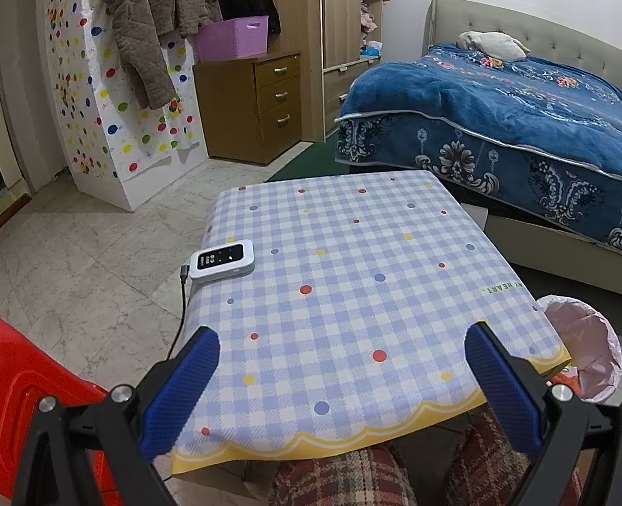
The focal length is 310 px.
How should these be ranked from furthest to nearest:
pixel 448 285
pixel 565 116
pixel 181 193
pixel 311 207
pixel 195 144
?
1. pixel 195 144
2. pixel 181 193
3. pixel 565 116
4. pixel 311 207
5. pixel 448 285

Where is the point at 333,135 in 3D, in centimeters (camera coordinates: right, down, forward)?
(13.5, -74.6, 185.6)

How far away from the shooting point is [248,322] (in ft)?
1.170

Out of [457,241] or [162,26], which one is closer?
[457,241]

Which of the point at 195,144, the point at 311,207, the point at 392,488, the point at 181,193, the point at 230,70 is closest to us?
the point at 392,488

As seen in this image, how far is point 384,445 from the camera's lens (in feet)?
0.912

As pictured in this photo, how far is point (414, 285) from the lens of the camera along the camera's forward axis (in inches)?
15.09

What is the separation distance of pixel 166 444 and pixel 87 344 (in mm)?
1083

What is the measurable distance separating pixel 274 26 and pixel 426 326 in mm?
1746

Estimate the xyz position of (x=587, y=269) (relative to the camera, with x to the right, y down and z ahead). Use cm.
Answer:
(83.3, 5.6, 65.0)

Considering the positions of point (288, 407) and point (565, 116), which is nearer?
point (288, 407)

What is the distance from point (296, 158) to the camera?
1.658 meters

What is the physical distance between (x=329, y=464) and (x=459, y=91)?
2.442 ft

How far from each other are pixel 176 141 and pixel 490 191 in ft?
4.985

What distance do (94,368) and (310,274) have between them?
854mm

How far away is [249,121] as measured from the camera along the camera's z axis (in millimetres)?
1475

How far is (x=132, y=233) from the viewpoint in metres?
1.265

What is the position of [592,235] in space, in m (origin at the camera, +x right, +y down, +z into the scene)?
(0.748, -0.041, 0.561)

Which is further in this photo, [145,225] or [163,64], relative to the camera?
[145,225]

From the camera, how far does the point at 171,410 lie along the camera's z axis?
3.00 inches

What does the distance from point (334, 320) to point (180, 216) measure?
46.67 inches

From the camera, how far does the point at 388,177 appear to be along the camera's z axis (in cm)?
60.8

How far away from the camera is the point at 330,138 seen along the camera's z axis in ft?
6.036
